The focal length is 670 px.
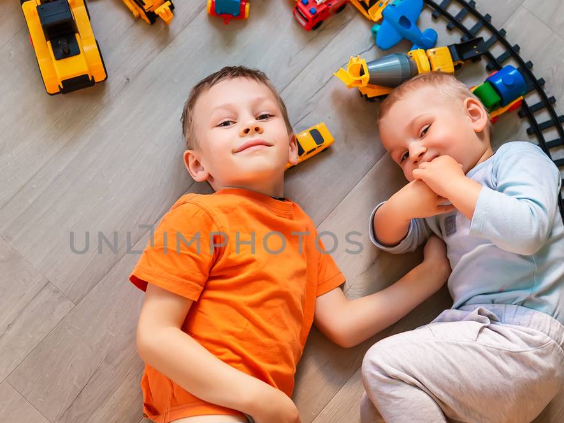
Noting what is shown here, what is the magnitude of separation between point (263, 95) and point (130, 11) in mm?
407

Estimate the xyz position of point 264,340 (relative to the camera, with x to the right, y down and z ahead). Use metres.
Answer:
(-0.03, 0.23, 1.20)

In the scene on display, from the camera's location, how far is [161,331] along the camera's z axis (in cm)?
114

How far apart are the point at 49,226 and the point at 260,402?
1.88 ft

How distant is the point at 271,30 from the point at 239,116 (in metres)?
0.33

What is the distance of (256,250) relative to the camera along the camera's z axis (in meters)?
1.23

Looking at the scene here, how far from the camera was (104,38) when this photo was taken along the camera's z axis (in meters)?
1.44

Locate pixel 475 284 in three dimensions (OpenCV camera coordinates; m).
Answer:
(0.36, 0.14, 1.31)

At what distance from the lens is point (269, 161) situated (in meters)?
1.23

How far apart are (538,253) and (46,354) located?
3.17 ft

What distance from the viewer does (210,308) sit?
1200 mm

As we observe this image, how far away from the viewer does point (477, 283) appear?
1311mm

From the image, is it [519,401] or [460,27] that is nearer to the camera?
[519,401]

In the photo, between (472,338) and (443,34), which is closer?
(472,338)

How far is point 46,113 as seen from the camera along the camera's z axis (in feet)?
4.56

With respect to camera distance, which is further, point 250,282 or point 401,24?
point 401,24

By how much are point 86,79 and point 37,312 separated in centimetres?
49

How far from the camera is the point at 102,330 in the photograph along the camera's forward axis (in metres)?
1.31

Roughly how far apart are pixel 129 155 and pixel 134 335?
0.38 m

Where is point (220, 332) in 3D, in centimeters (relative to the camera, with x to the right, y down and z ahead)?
(-11, 22, 118)

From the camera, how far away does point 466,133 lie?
4.31ft
